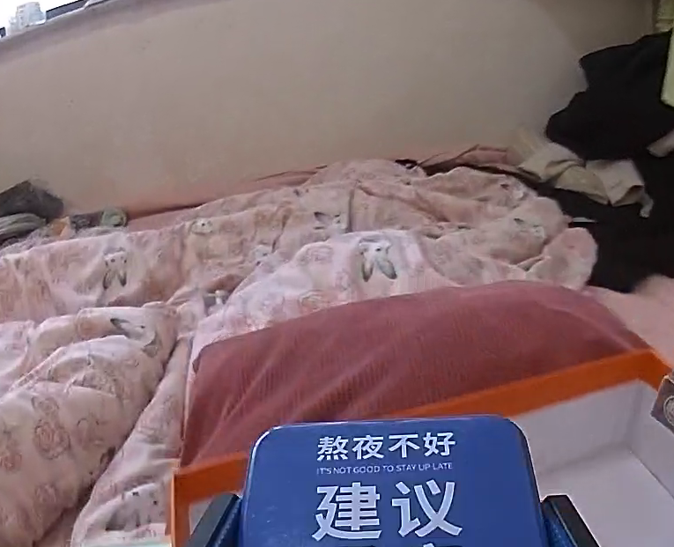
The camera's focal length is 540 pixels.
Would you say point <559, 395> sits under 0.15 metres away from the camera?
No.
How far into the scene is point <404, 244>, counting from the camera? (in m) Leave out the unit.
0.677
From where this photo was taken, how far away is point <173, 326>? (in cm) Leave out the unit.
63.2
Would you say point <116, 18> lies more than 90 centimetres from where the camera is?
Yes.
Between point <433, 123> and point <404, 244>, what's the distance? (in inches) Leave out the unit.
29.9
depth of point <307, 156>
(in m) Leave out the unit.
1.340
